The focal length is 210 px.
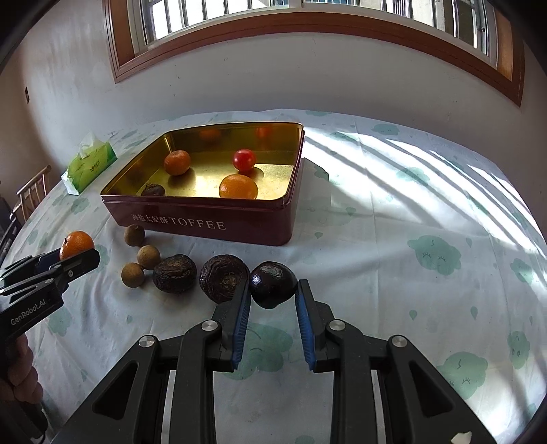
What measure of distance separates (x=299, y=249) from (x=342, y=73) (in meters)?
0.54

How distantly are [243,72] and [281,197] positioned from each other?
1.892 ft

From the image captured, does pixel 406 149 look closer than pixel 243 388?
No

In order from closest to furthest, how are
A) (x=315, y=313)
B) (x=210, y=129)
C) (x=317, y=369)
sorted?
(x=317, y=369) → (x=315, y=313) → (x=210, y=129)

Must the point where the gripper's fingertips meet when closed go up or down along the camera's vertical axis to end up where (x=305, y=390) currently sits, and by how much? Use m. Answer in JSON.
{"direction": "down", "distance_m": 0.067}

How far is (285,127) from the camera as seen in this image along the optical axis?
271 millimetres

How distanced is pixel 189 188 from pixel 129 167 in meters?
0.10

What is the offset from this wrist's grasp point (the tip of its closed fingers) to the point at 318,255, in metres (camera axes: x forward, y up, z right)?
(0.049, 0.016, 0.038)

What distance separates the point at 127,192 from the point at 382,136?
0.46m

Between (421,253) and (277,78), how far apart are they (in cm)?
58.2

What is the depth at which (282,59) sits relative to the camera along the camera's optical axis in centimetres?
44.3

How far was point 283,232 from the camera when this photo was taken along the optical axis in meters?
0.18

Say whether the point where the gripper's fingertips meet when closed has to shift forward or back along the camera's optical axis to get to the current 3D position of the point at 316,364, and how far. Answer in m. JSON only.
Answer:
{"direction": "back", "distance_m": 0.066}

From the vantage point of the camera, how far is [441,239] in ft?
0.57

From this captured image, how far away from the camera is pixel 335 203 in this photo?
0.22 metres

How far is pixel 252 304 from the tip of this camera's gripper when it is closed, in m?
0.03

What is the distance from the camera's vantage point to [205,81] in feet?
1.76

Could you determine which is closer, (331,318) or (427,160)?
(331,318)

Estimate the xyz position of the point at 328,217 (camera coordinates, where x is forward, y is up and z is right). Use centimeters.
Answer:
(20.8, 1.5, 5.7)

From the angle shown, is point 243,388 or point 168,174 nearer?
point 243,388

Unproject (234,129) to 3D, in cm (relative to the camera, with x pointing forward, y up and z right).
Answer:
(28.9, 15.4, -5.8)

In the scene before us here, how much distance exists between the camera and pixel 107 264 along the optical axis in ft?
0.60

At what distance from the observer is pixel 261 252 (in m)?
0.18

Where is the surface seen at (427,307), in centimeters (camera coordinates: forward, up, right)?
(13.1, -6.3, 12.8)

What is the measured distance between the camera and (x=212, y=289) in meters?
0.14

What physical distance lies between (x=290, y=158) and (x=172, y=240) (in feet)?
0.64

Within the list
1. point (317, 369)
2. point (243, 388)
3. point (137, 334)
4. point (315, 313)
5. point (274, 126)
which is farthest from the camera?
point (274, 126)
